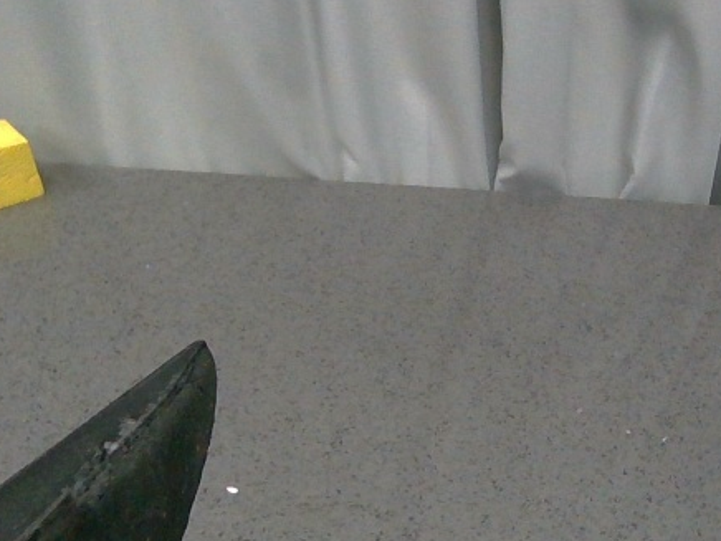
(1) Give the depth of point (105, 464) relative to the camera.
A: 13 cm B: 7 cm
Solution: B
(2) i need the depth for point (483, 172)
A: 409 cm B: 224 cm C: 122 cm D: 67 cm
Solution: D
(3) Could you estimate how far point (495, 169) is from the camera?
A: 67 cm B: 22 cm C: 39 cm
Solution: A
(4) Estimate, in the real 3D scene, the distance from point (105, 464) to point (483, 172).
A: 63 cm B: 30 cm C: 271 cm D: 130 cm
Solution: A
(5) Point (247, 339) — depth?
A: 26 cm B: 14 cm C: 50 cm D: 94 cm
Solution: C
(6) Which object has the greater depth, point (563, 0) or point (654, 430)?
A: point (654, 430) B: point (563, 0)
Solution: B
